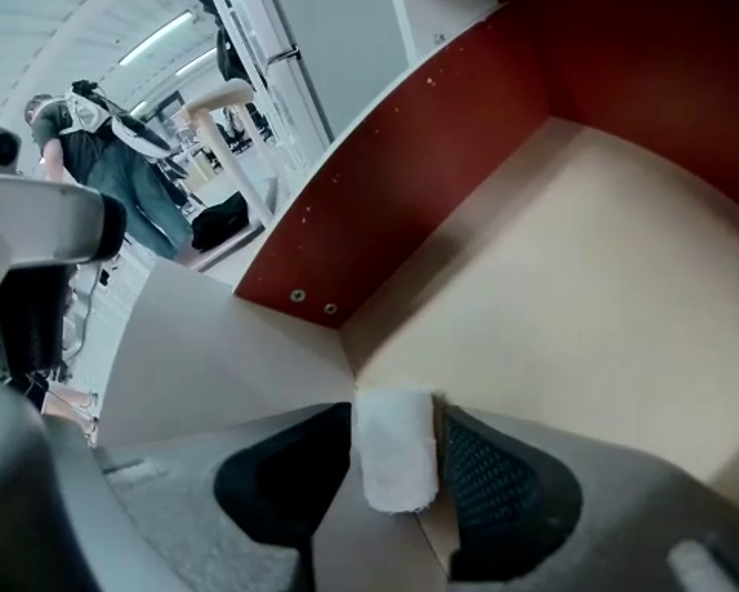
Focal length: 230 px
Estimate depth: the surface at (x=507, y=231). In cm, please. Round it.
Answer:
14cm.
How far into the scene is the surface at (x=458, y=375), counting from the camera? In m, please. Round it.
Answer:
0.13m.
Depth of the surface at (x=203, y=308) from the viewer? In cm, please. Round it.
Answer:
14cm.
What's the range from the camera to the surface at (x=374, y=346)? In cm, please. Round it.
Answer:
19cm.
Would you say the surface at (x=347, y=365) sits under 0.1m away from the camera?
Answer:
No.
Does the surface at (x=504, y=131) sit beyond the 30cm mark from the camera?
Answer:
No.
